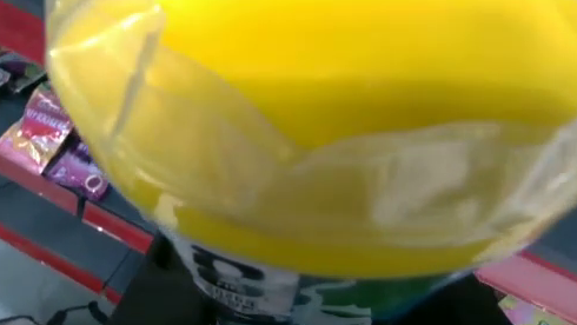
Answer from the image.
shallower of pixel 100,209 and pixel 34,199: pixel 100,209
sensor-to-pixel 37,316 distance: 94.3 cm
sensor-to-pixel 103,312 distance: 95.8 cm
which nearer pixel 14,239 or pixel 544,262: pixel 544,262
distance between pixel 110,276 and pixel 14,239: 27.9 cm
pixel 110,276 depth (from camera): 96.3 cm
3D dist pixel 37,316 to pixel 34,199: 31.0 cm
